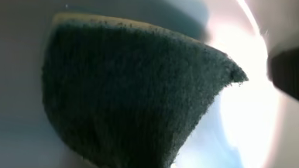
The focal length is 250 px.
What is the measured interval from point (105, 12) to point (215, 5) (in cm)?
4.0

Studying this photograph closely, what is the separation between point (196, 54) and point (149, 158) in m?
0.036

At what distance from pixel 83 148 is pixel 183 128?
0.035 meters

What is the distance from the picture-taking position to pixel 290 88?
0.323 feet

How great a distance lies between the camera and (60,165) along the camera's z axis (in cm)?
9.3

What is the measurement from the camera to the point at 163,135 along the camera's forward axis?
79 millimetres

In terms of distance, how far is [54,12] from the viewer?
0.077 metres

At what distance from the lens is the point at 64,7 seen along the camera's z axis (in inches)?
3.07

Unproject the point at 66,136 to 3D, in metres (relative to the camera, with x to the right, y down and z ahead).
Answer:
(-0.029, 0.018, 0.085)

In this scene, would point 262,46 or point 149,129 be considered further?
point 262,46

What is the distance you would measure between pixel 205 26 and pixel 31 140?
2.96 inches

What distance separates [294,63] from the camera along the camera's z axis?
0.307 ft

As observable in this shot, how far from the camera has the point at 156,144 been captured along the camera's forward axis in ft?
0.256

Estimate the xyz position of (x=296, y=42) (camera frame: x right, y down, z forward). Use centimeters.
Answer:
(6.1, -1.7, 10.6)

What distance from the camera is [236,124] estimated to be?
0.110 m

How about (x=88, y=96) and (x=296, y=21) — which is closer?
(x=88, y=96)

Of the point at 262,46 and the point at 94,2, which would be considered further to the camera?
the point at 262,46
